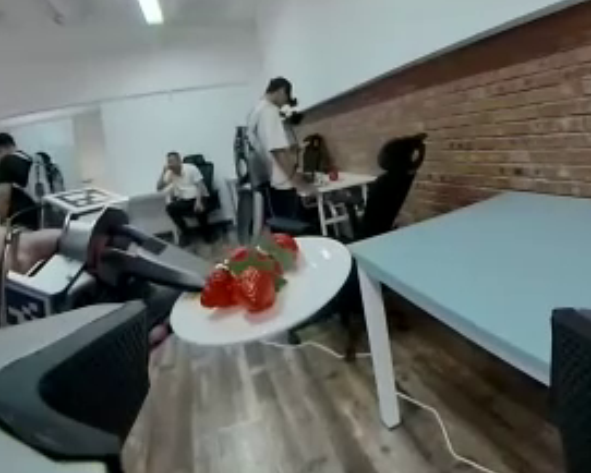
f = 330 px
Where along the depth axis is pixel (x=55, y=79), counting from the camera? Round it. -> roughly 3.78 metres
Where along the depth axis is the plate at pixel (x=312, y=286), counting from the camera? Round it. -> roughly 0.25 metres
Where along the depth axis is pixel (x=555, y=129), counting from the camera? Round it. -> roughly 0.92 metres
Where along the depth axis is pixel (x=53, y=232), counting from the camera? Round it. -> roughly 0.27 metres
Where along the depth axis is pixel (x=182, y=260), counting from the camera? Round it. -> roughly 0.29 metres
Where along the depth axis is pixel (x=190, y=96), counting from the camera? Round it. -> roughly 4.31 metres
